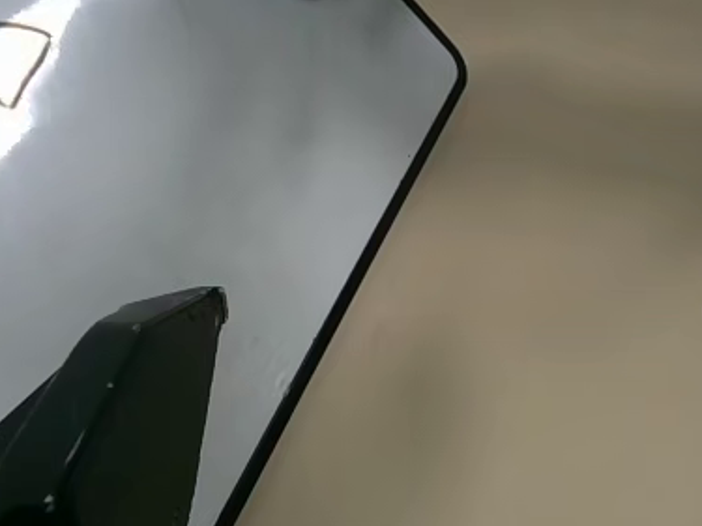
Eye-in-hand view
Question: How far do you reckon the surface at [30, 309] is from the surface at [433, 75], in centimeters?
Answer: The distance from the surface at [30, 309] to the surface at [433, 75] is 16.5 centimeters.

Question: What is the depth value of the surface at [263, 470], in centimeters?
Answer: The surface at [263, 470] appears at a camera distance of 19.6 centimeters.

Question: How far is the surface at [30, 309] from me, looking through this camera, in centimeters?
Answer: Looking through the camera, the surface at [30, 309] is about 17.2 centimeters away.

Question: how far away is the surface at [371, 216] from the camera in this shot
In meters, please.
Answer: The camera sees the surface at [371, 216] at a depth of 0.237 meters.

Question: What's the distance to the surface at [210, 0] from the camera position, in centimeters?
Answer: The surface at [210, 0] sits 21.8 centimeters from the camera.

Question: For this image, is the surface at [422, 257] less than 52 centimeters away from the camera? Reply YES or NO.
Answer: YES

